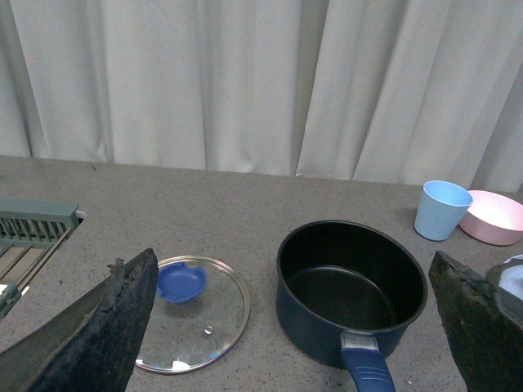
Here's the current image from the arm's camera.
[request] Guess how far the pot at pixel (351,294) is from the lens. (in cm)
[reply] About 43.5cm.
[request] Could you tell me how far to the left or right the pot at pixel (351,294) is from the fingers (cm)?
[reply] 11.1cm to the right.
